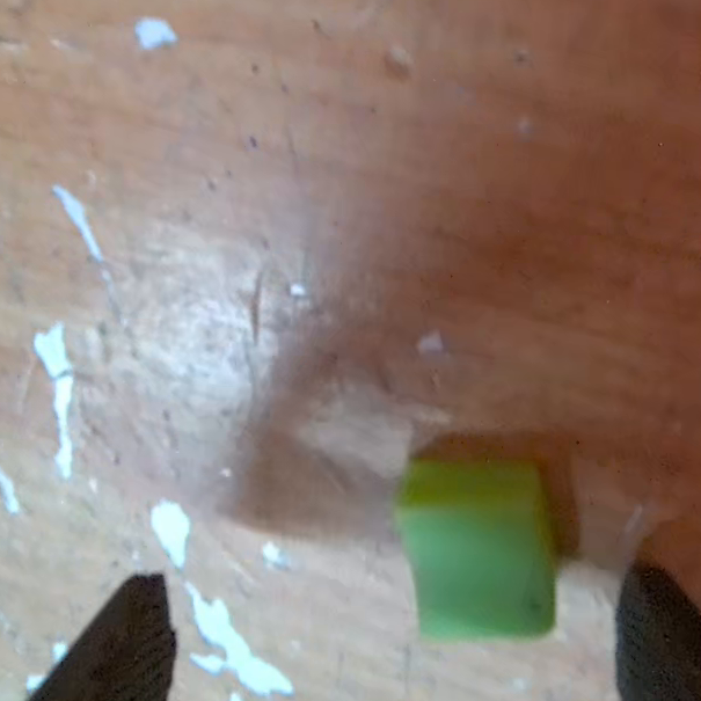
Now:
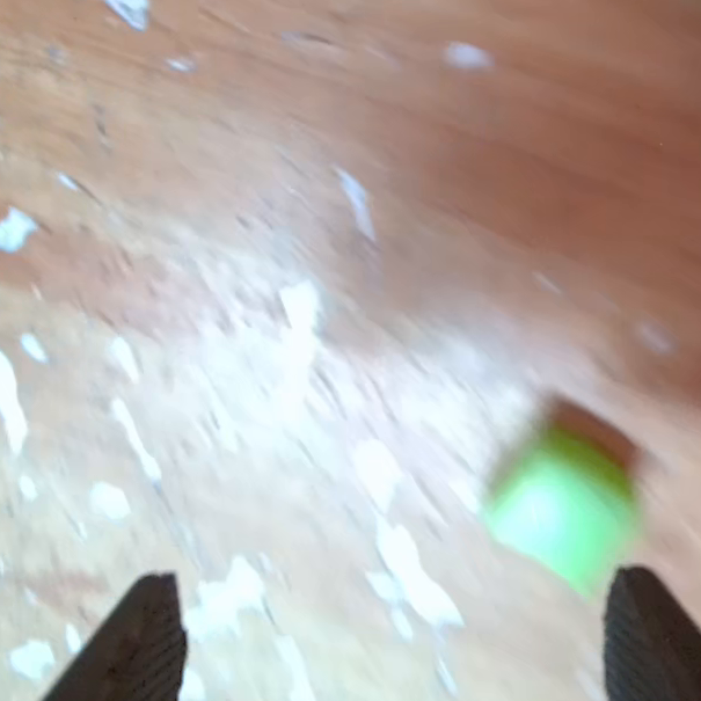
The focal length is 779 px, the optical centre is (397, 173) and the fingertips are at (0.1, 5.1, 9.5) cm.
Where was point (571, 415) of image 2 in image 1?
[360, 444]
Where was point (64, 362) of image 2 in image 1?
out of view
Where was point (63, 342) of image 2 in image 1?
out of view
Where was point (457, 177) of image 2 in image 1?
[174, 177]
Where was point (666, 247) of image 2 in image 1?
[420, 229]
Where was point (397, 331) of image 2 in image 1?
[155, 365]
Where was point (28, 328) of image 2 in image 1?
out of view
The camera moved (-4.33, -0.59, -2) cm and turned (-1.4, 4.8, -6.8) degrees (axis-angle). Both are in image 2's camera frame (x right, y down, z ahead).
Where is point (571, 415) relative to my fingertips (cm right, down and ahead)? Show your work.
In image 1: (360, 444)
Lens distortion: small
Without the rotation = (360, 444) rotated by (1.4, -4.8, 6.8) degrees = (264, 415)
Shift in x = 264 - 571 = -307 px
Pixels from centre = 264 - 397 = -133 px
Depth = (focal length · move right - pixels from centre · move ahead) / shift = (779 · (-4.33) - (-133) · (-2)) / (-307) = (-3373.07 - 266) / (-307) = -3639.07 / (-307) = 11.9 cm
Right of the camera ≈ 2.7 cm
Down from the camera ≈ 3.5 cm
From the fingertips = (right, down, depth) - fingertips = (2.7, 3.5, 11.9) - (0.1, 5.1, 9.5) = (2.6, -1.6, 2.4) cm
Would closing now pinch that exact spot? no
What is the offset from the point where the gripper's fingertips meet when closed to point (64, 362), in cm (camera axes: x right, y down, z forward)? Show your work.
In image 1: out of view, so can't triangulate
Depth ≈ 13.5 cm
Right of the camera ≈ -5.8 cm
Down from the camera ≈ 3.1 cm
From the fingertips = (right, down, depth) - fingertips = (-5.8, 3.1, 13.5) - (0.1, 5.1, 9.5) = (-5.9, -2.0, 4.0) cm
Would closing now pinch that exact spot? no
